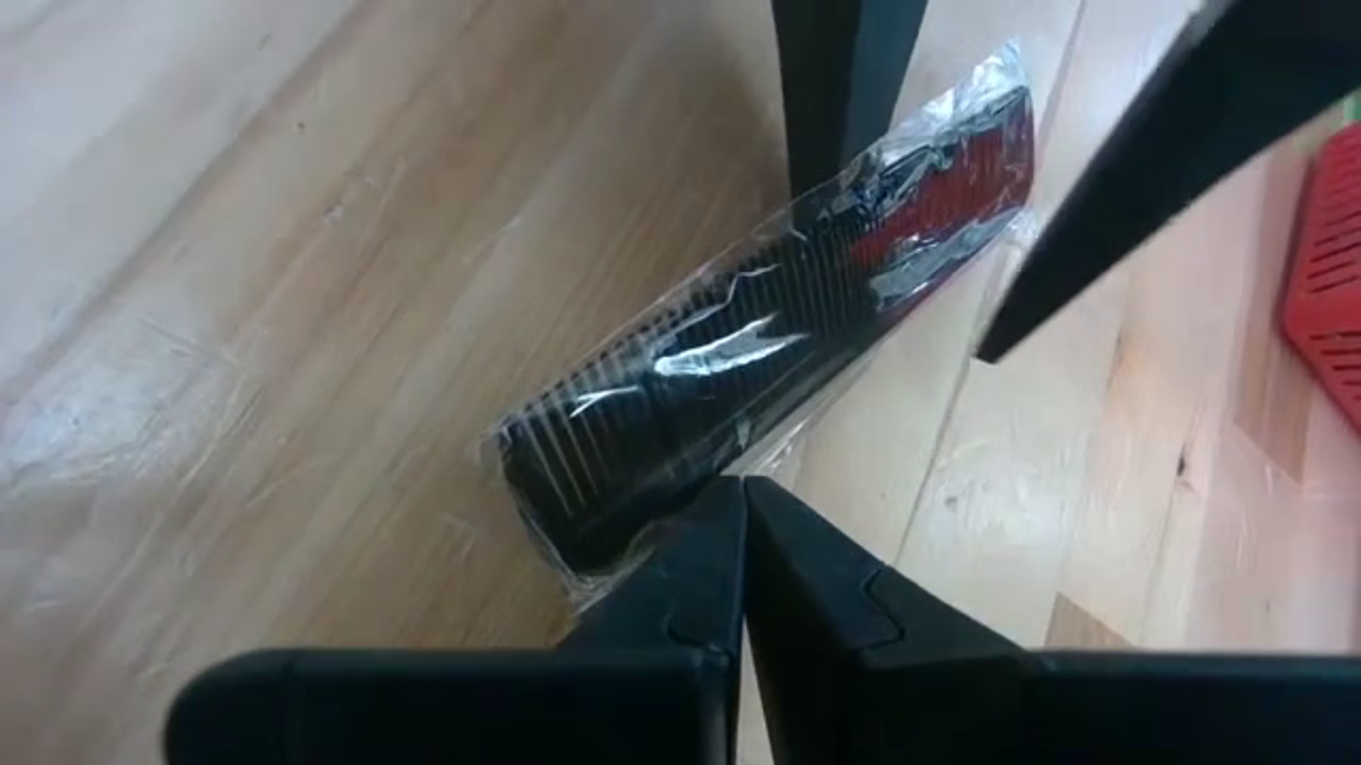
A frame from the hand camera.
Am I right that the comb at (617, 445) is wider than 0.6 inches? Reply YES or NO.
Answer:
YES
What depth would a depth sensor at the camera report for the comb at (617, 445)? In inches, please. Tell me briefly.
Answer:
4 inches from the camera.
